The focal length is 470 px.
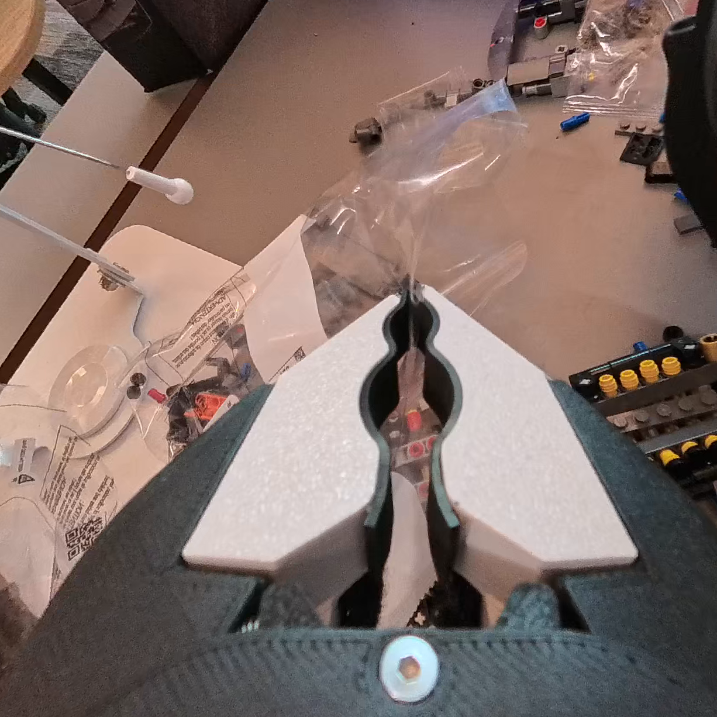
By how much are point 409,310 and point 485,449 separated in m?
0.056

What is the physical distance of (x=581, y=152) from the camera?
241 millimetres

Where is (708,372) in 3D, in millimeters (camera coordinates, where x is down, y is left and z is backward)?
(5, -132, -162)

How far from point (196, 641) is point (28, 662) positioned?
1.8 cm

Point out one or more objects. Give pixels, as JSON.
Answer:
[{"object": "clear plastic bag", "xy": [398, 199]}]

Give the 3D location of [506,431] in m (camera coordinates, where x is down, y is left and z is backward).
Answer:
(0.013, -0.027, -0.081)

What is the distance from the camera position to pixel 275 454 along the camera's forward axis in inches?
3.24

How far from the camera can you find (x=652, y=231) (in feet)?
0.698

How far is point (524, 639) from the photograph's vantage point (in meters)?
0.051

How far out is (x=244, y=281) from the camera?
0.942ft

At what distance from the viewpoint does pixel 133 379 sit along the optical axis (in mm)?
310

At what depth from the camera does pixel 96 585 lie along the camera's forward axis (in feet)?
0.217

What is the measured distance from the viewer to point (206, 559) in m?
0.068
